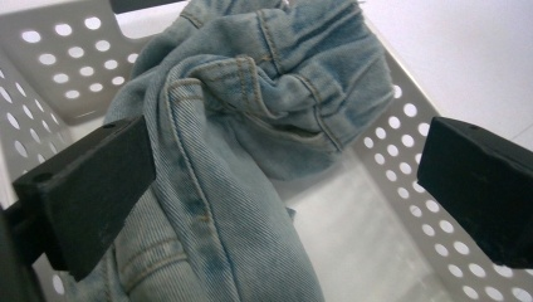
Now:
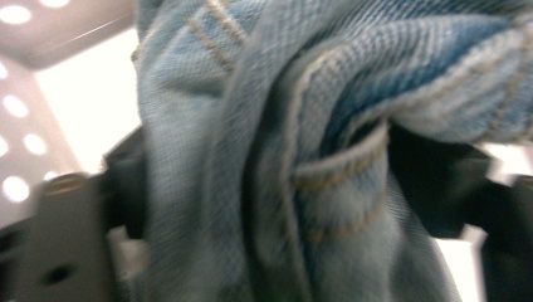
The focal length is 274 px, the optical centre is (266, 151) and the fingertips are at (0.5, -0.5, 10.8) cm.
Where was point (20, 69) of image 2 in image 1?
[63, 124]
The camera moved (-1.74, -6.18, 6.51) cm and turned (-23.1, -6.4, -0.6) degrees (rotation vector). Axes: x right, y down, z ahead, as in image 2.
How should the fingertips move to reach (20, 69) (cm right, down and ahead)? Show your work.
Same point in image 1: (63, 124)
Lens distortion: small
Without the rotation = (63, 124) rotated by (23.1, 6.4, 0.6) degrees = (86, 6)
Parallax in x = 86 − 20 = 66 px
Pixels from centre = 86 − 266 = -180 px
Depth = (focal length × move right − pixels from centre × move ahead) ÷ parallax = (274 × (-1.74) − (-180) × 6.51) ÷ 66 = (-476.76 − (-1171.8)) ÷ 66 = 695.04 ÷ 66 = 10.5 cm
Right of the camera = (x − centre x) × depth ÷ focal length = (20 − 266) × 10.5 ÷ 274 = -9.4 cm
Down from the camera = (y − centre y) × depth ÷ focal length = (69 − 151) × 10.5 ÷ 274 = -3.1 cm
Offset = (right, down, depth) − fingertips = (-9.4, -3.1, 10.5) − (0.5, -0.5, 10.8) = (-9.9, -2.6, -0.3) cm
Between the fingers? no
